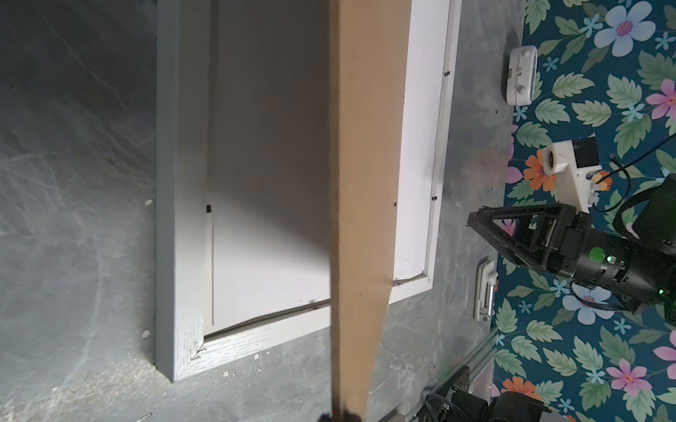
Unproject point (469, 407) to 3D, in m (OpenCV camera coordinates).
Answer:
(0.211, 0.296, 0.520)

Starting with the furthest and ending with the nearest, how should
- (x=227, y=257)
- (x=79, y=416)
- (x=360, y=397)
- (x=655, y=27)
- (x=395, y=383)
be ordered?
(x=655, y=27) → (x=395, y=383) → (x=227, y=257) → (x=79, y=416) → (x=360, y=397)

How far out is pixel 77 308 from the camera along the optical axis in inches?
6.91

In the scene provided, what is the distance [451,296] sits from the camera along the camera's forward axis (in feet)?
1.857

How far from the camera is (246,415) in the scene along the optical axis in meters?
0.260

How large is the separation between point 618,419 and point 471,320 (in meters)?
0.377

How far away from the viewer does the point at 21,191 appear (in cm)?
15.8

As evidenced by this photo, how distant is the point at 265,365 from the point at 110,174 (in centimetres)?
17.2

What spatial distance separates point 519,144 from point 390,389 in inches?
24.20

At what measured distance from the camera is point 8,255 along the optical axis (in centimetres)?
15.5

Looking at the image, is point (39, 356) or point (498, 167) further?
point (498, 167)

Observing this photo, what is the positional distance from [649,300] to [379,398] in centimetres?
31.2

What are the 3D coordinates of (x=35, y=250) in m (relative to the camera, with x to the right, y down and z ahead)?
(-0.143, 0.018, 0.162)

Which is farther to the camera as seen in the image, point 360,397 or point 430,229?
point 430,229

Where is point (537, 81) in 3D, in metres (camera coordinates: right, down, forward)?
(0.438, -0.262, 0.765)

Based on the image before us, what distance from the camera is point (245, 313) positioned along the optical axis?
253 millimetres

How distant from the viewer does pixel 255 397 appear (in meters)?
0.266

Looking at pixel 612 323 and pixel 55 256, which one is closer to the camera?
pixel 55 256

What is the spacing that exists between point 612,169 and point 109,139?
83.3 cm

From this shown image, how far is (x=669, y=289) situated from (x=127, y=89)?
0.480 metres

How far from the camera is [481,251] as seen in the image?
66.5 cm

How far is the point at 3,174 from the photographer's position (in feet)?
0.503

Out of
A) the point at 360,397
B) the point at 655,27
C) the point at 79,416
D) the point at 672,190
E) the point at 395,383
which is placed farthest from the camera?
the point at 655,27
